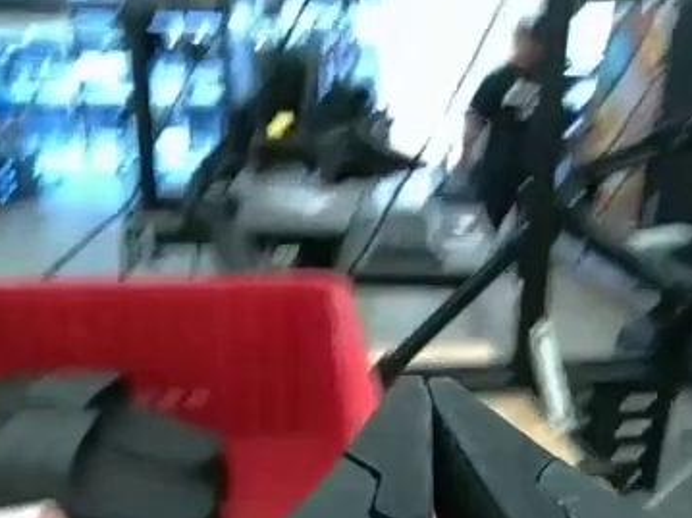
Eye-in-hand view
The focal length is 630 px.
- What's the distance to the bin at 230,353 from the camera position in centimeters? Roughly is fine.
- 72 cm.
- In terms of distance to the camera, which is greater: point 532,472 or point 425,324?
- Point 425,324.
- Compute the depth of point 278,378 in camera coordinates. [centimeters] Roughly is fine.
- 73 cm.
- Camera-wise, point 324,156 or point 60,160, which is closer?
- Point 324,156.
